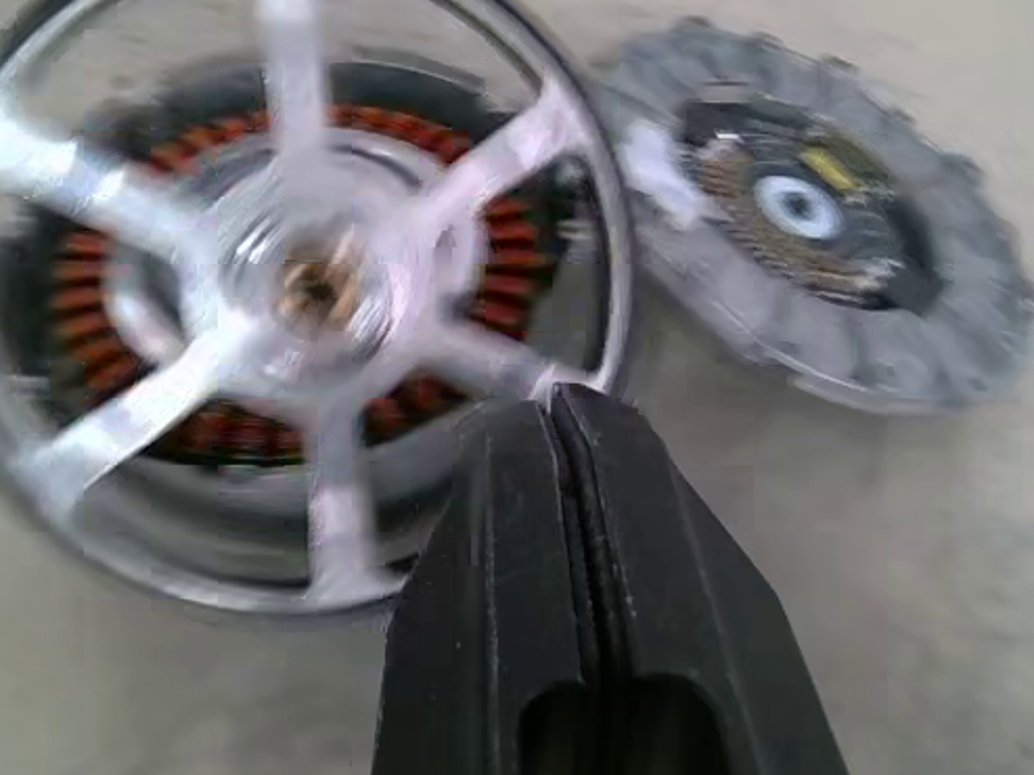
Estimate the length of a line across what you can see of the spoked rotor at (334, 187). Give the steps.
Real span ≈ 9.2 cm
Opposite edges: (7, 487), (523, 15)
Span in pixels = sqrt((523 - 7)^2 + (487 - 15)^2) = 699 px
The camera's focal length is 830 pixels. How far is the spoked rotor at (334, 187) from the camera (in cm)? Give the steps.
Depth = focal length * real span / span in pixels = 830 * 9.2 / 699 = 10.9 cm
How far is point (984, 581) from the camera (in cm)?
12.6
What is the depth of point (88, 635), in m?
0.120
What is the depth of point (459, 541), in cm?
6.9
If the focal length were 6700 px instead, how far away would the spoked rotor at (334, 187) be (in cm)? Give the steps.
Depth = focal length * real span / span in pixels = 6700 * 9.2 / 699 = 88.2 cm
